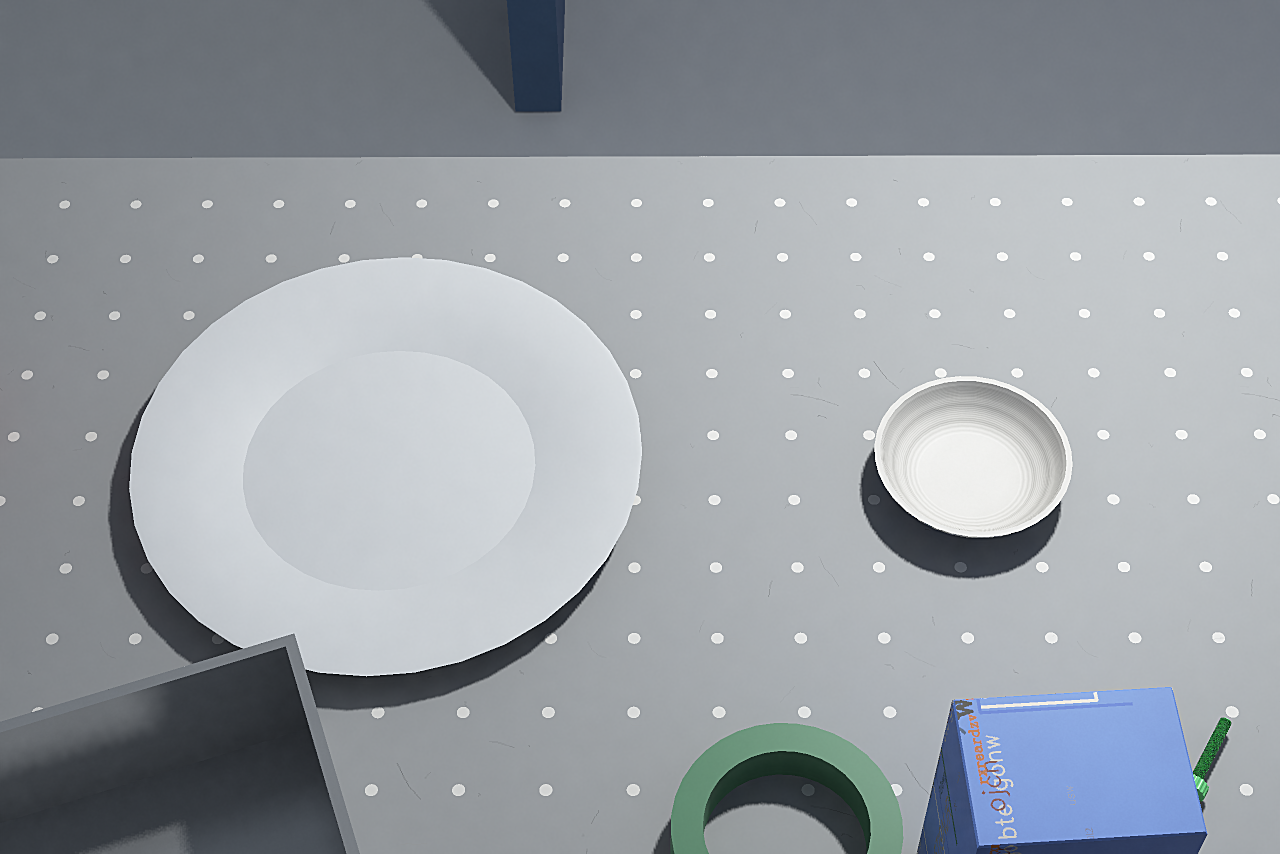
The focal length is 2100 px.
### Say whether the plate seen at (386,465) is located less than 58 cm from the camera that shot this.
no

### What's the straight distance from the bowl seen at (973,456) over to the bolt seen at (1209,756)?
about 20.0 cm

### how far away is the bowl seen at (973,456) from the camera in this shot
about 109.7 cm

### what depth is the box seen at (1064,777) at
about 83.2 cm

